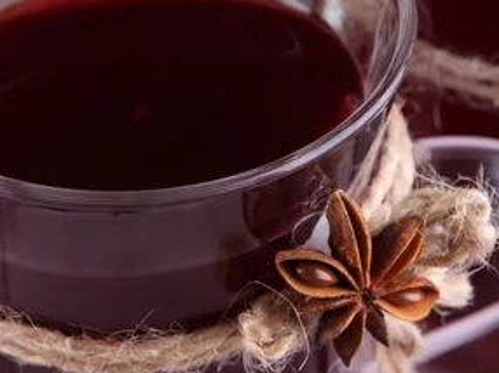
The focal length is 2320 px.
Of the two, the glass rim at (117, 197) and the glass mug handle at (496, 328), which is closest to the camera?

The glass rim.

